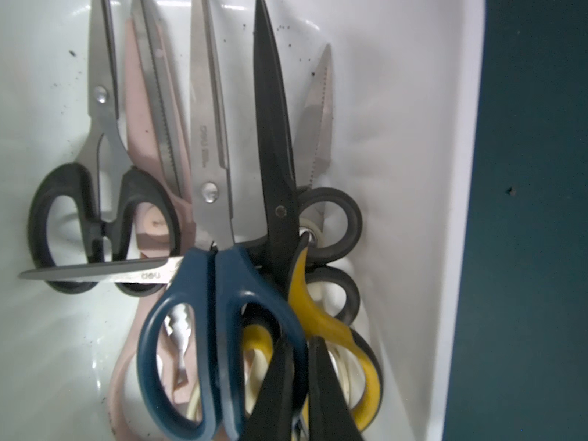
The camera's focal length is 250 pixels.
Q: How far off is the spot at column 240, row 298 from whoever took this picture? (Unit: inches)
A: 3.5 in from the camera.
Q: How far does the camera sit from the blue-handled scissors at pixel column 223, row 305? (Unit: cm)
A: I'd estimate 8.7 cm.
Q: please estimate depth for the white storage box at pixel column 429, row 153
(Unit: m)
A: I'd estimate 0.077 m.
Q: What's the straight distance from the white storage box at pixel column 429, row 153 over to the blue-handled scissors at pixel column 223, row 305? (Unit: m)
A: It comes to 0.082 m.
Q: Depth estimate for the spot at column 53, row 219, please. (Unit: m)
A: 0.107 m or so.
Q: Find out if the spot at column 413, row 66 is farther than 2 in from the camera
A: yes
